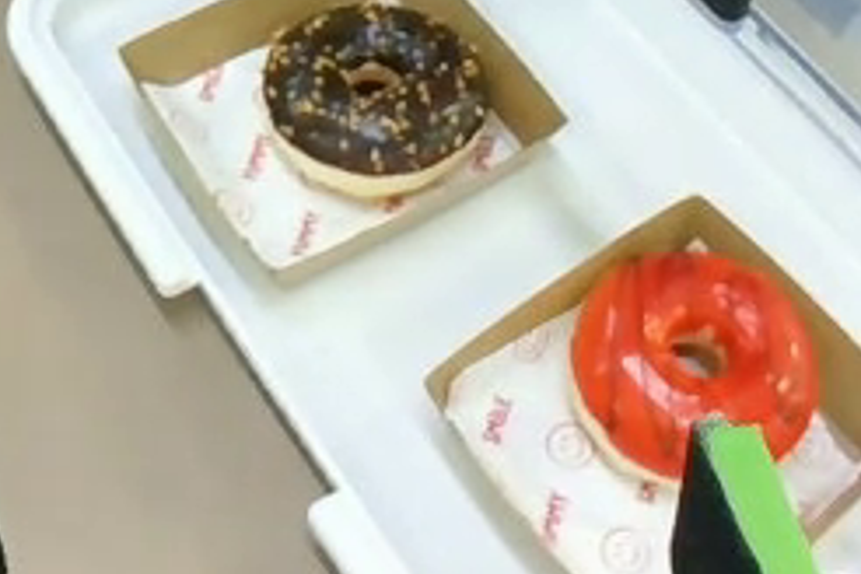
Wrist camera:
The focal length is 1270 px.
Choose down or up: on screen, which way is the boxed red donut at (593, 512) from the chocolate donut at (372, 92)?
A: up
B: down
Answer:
B
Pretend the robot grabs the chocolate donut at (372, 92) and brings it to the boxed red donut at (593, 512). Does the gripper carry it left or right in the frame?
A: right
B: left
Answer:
A
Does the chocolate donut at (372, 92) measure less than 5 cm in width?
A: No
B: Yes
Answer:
A
